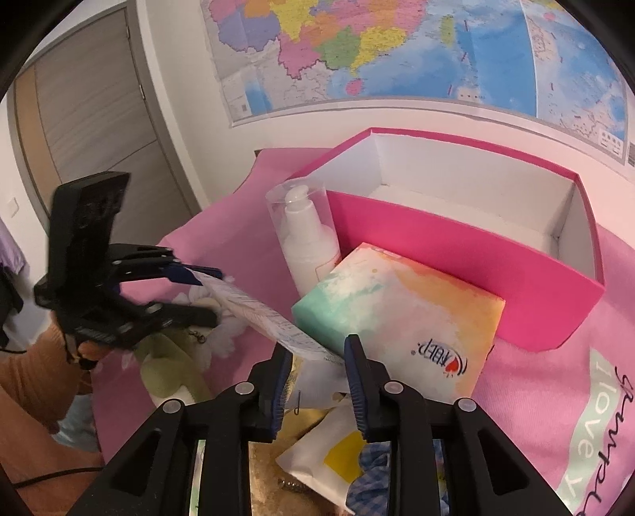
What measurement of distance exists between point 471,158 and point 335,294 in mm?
237

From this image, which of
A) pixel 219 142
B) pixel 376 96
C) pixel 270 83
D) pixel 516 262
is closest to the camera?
pixel 516 262

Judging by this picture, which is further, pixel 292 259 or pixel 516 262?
pixel 292 259

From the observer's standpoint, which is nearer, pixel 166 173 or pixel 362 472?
pixel 362 472

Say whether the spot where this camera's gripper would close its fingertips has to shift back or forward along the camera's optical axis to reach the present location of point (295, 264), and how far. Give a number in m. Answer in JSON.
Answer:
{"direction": "forward", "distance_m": 0.058}

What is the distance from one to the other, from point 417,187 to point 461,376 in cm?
28.5

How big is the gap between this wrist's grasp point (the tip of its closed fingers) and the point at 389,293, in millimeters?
55

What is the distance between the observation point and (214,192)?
3.735 ft

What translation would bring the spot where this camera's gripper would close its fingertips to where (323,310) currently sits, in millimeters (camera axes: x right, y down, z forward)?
(1, -16, 27)

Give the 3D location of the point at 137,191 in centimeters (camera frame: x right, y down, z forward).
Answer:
(-100.0, -48.4, 100.7)

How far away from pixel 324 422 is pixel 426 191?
1.026 ft

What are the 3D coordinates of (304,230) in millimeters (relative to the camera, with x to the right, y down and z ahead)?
(-11, -35, 170)

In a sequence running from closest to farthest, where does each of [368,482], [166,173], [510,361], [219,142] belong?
[368,482] → [510,361] → [219,142] → [166,173]

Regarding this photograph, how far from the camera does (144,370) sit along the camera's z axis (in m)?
0.129

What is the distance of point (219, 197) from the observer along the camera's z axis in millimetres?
1134

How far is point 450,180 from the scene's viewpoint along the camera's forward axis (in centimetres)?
26.6

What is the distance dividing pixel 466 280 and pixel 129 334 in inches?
8.92

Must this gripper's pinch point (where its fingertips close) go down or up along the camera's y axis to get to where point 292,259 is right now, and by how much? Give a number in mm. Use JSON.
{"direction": "up", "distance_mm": 52}

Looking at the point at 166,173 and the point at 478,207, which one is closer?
the point at 478,207

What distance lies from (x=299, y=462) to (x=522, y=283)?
167 mm

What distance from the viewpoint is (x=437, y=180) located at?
280mm

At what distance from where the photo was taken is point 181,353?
0.162 metres

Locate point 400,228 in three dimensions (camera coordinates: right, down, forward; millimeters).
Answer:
(57, -36, 163)

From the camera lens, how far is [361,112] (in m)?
0.329

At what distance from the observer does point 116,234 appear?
1.005m

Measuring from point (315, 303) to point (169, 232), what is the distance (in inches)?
55.79

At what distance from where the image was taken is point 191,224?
17.51 inches
